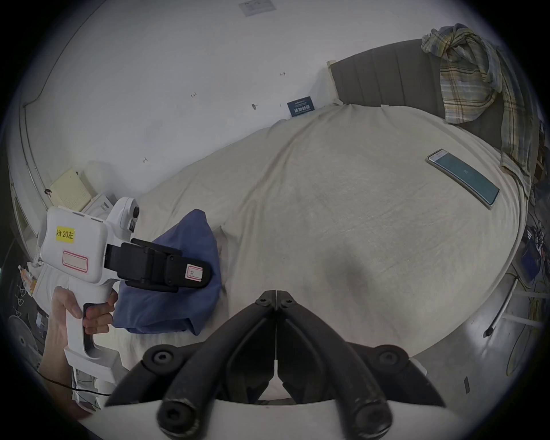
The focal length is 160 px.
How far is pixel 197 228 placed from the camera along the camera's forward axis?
212 millimetres

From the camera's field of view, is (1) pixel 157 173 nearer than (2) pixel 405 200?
No

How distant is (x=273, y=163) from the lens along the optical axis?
1.336 ft

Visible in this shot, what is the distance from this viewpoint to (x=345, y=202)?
225 millimetres

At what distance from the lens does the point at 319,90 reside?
0.894 metres

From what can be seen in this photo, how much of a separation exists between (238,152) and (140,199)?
100.3 centimetres

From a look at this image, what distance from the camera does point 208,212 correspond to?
35.8cm

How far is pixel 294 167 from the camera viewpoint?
1.154ft

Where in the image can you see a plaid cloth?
(477,77)

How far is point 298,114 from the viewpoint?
100.2 cm

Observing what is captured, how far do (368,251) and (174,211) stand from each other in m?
0.523

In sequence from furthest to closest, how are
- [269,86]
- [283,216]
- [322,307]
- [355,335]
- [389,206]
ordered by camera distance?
1. [269,86]
2. [283,216]
3. [389,206]
4. [322,307]
5. [355,335]

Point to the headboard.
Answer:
(387,77)

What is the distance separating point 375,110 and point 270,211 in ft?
2.031

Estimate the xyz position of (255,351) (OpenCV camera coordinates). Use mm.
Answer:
(-10, 65, 63)

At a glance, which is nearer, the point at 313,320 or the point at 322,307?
the point at 313,320

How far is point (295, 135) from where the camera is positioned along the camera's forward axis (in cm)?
52.6

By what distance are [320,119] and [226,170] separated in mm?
434

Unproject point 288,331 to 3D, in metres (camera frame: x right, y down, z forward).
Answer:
(0.007, 0.057, 0.072)
